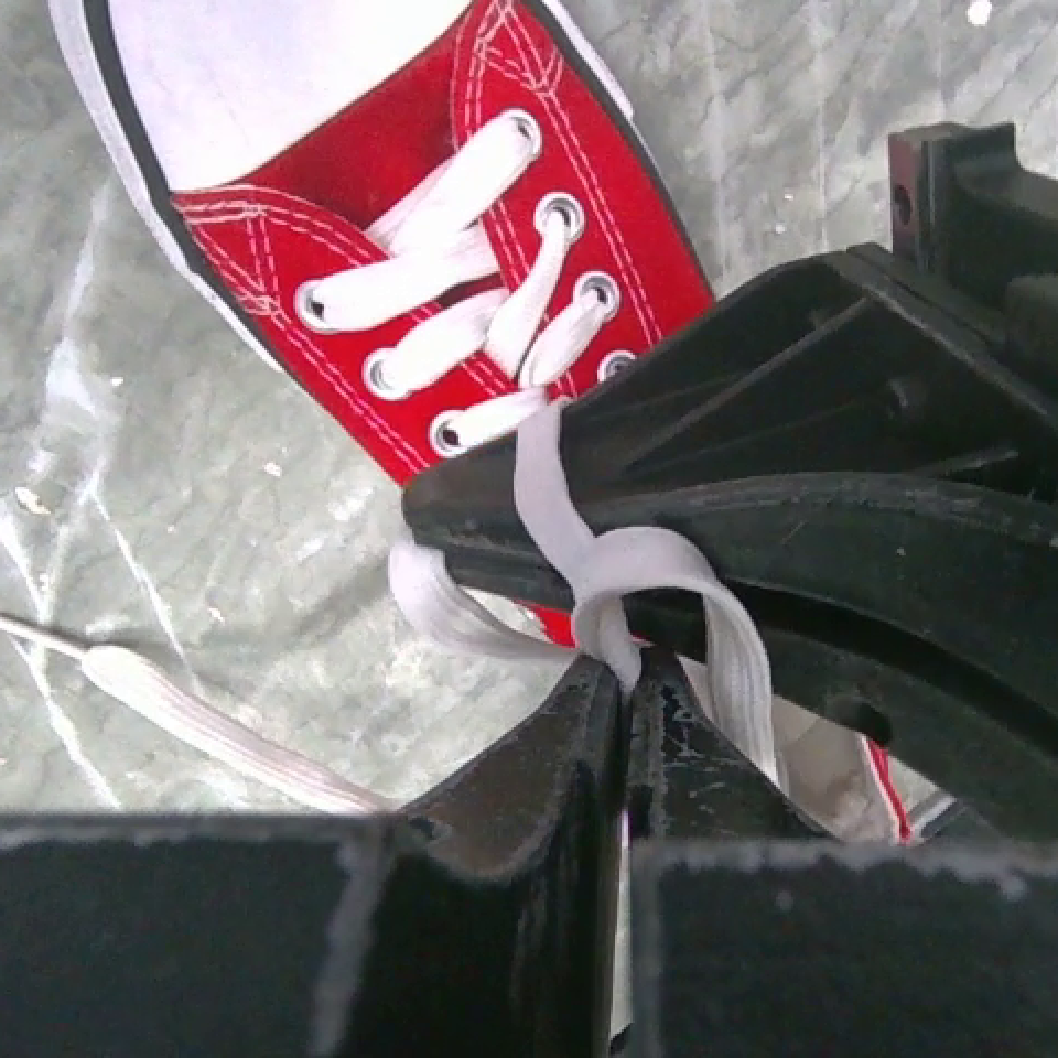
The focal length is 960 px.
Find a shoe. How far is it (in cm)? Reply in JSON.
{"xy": [382, 159], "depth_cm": 16.6}
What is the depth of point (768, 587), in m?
0.121
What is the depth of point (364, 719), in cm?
24.9
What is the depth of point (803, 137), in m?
0.237
